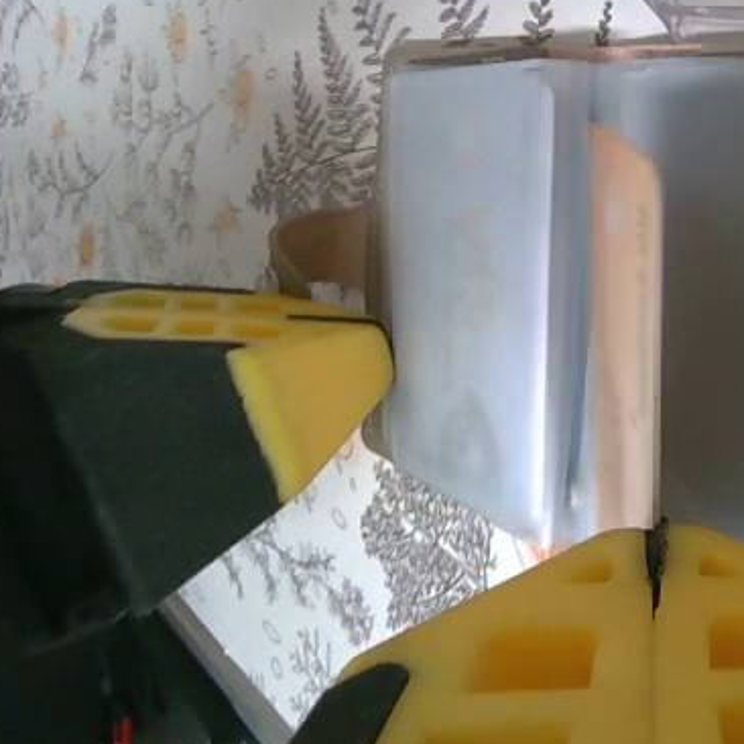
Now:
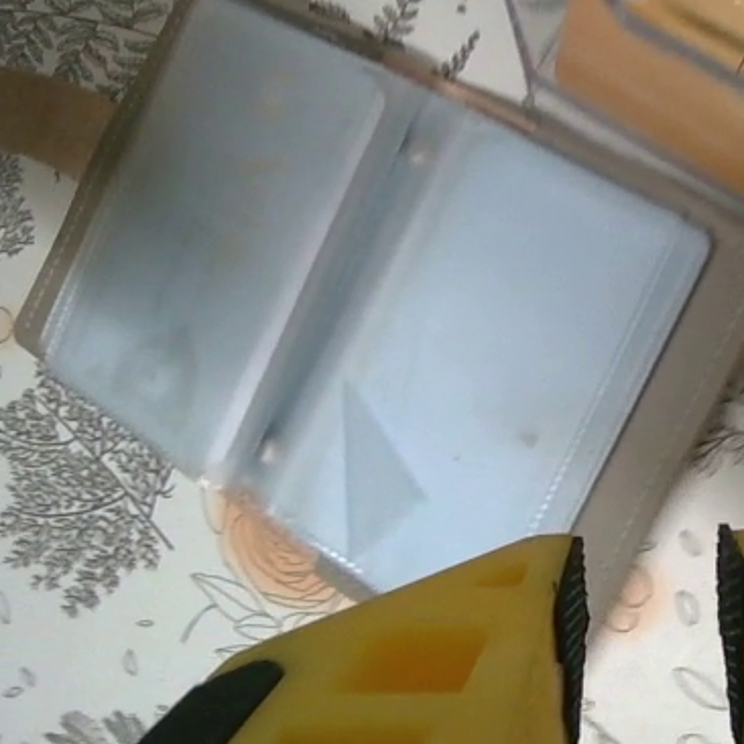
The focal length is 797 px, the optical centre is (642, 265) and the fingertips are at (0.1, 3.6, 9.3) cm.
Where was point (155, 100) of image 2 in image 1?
[389, 199]
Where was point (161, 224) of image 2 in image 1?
[425, 304]
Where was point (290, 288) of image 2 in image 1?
[538, 319]
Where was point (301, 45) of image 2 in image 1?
[471, 79]
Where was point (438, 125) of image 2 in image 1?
[612, 90]
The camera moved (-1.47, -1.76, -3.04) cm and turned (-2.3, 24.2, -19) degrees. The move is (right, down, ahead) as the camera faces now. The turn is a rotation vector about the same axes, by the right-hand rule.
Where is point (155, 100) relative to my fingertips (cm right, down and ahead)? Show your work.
Match in image 1: (389, 199)
Lens distortion: small
Without the rotation = (389, 199) rotated by (2.3, -24.2, 19) degrees = (-10, -22)
Shift in x = -10 - 155 = -165 px
Pixels from centre = -10 - 642 = -652 px
Depth = (focal length * move right - pixels from centre * move ahead) / shift = (797 * (-1.47) - (-652) * (-3.04)) / (-165) = (-1171.59 - 1982.08) / (-165) = -3153.67 / (-165) = 19.1 cm
Right of the camera = (x - centre x) * depth / focal length = (155 - 642) * 19.1 / 797 = -11.7 cm
Down from the camera = (y - centre y) * depth / focal length = (100 - 265) * 19.1 / 797 = -4.0 cm
Offset = (right, down, depth) - fingertips = (-11.7, -4.0, 19.1) - (0.1, 3.6, 9.3) = (-11.8, -7.6, 9.8) cm
Is that point where the fingertips would close? no
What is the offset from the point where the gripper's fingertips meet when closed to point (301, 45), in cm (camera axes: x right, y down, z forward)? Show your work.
Match in image 1: (471, 79)
Lens distortion: small
Without the rotation = (471, 79) rotated by (2.3, -24.2, 19) degrees = (158, -112)
Shift in y = -112 - 45 = -157 px
Pixels from centre = -112 - 265 = -377 px
Depth = (focal length * move down - pixels from centre * move ahead) / shift = (797 * (-1.76) - (-377) * (-3.04)) / (-157) = (-1402.72 - 1146.08) / (-157) = -2548.8 / (-157) = 16.2 cm
Right of the camera = (x - centre x) * depth / focal length = (301 - 642) * 16.2 / 797 = -6.9 cm
Down from the camera = (y - centre y) * depth / focal length = (45 - 265) * 16.2 / 797 = -4.5 cm
Offset = (right, down, depth) - fingertips = (-6.9, -4.5, 16.2) - (0.1, 3.6, 9.3) = (-7.0, -8.1, 6.9) cm
Is that point where the fingertips would close? no
